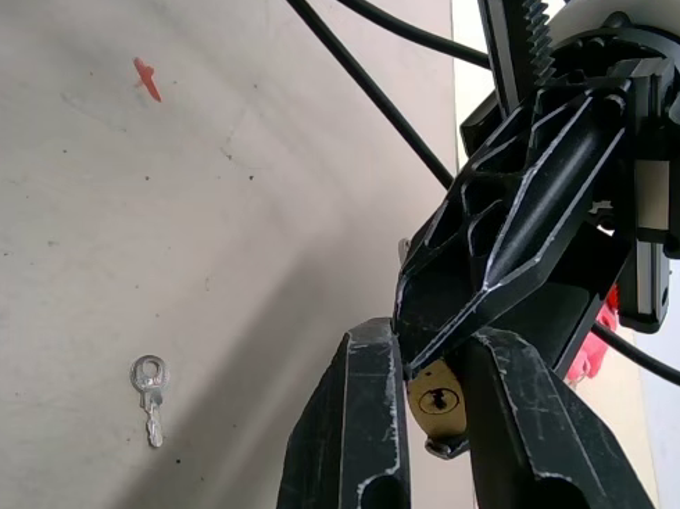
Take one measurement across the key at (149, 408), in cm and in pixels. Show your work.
Real size ≈ 2.6 cm
Opposite edges: (149, 355), (149, 444)
Apparent size = 444 − 355 = 89 px
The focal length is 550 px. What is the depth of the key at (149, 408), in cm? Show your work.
Distance from the camera = focal length × real size ÷ apparent size = 550 × 2.6 ÷ 89 = 16.1 cm
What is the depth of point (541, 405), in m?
0.071
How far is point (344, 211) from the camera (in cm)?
25.9
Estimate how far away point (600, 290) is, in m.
0.144
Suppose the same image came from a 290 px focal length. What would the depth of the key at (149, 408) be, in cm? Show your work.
Distance from the camera = focal length × real size ÷ apparent size = 290 × 2.6 ÷ 89 = 8.5 cm
